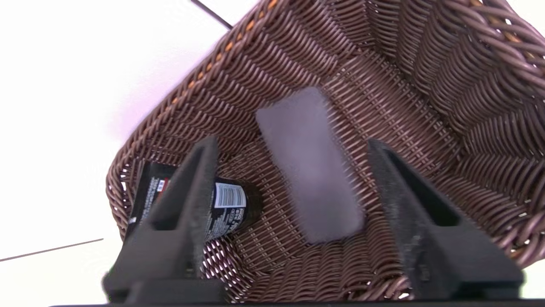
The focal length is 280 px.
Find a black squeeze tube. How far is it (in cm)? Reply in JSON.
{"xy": [228, 204], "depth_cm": 23.0}
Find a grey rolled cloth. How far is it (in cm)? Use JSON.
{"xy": [310, 166], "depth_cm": 25.7}
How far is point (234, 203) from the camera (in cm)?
23.6
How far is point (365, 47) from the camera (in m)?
0.237
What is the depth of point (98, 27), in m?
0.145
